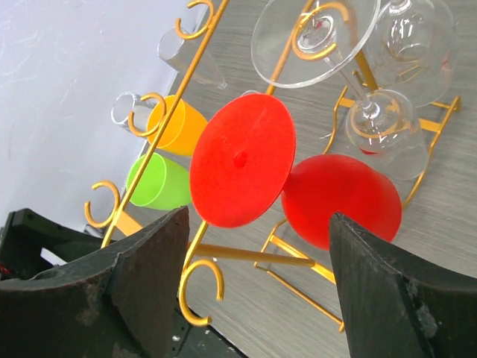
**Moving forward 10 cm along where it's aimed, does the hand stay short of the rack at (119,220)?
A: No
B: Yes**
A

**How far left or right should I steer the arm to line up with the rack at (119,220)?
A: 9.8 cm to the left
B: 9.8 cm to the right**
A

